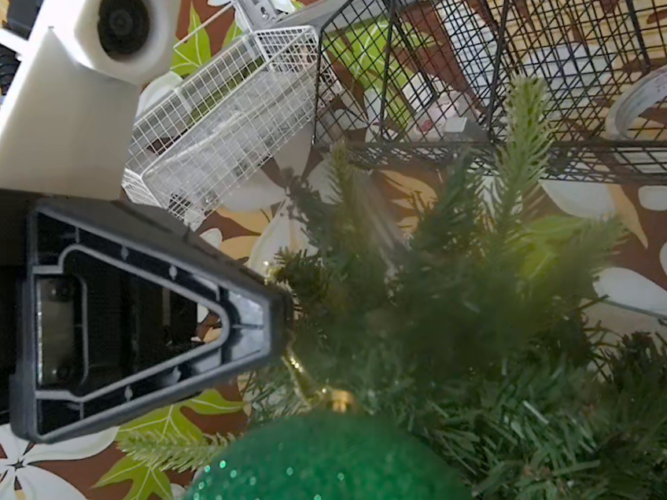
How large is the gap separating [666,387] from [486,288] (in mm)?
104

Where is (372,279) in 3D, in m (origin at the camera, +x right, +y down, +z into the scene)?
(0.015, 0.011, 0.213)

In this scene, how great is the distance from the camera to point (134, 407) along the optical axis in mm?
144

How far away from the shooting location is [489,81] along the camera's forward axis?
0.517 metres

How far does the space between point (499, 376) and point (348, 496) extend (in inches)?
5.35

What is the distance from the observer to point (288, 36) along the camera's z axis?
652mm

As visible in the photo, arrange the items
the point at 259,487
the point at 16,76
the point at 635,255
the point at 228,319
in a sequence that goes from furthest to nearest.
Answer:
the point at 635,255, the point at 16,76, the point at 228,319, the point at 259,487

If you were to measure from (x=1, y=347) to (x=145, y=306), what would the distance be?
4.1 cm

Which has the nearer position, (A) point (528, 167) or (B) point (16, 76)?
(B) point (16, 76)

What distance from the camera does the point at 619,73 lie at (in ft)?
1.376

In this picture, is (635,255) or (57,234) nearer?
(57,234)

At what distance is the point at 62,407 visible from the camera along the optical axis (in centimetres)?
15.1

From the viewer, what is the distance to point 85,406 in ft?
0.485

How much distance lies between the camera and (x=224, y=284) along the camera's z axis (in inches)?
5.32

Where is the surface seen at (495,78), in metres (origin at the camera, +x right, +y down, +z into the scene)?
(0.140, -0.139, 0.466)

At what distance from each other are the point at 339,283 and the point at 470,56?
0.379 meters

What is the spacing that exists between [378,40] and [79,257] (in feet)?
1.658

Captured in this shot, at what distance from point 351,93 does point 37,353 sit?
62.8 centimetres

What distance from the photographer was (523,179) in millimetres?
214

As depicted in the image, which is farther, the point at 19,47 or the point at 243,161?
the point at 243,161

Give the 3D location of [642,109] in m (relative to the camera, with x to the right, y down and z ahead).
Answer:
(0.192, -0.081, 0.337)

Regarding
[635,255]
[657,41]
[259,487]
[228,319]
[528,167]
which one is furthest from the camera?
[635,255]

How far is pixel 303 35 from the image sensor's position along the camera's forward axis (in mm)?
632
